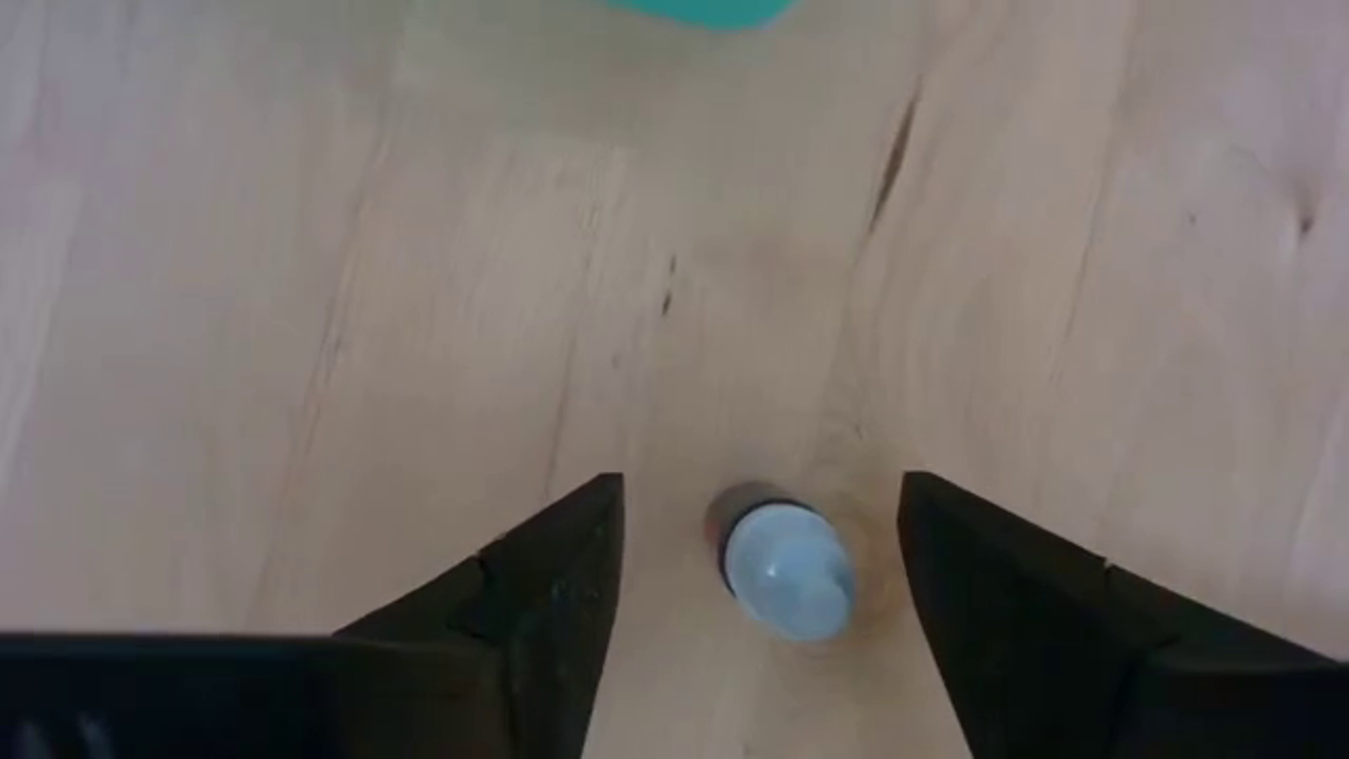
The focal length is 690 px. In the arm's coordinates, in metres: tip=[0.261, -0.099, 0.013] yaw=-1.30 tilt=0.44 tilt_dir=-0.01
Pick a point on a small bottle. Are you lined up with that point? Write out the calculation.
Small bottle: pixel (785, 561)
Where the gripper would land: (721, 495)
Offset right in the picture ~ 0.005 m
Offset up in the picture ~ -0.008 m
Picture right, in the arm's axes = (cos(yaw), sin(yaw)) = (cos(-1.30), sin(-1.30)) = (0.267, -0.964)
Picture up, in the arm's axes = (-sin(yaw), cos(yaw)) = (0.964, 0.267)
Move = offset right * picture right + offset up * picture up = 0.005 * (0.267, -0.964) + (-0.008) * (0.964, 0.267) = (-0.006, -0.007) m
Goal = tip + move = (0.261, -0.099) + (-0.006, -0.007) = (0.255, -0.106) m
Distance to move = sqrt((-0.006)**2 + (-0.007)**2) = 0.009 m
Lined up (within 0.02 m)? 0.009 < 0.02, so yes
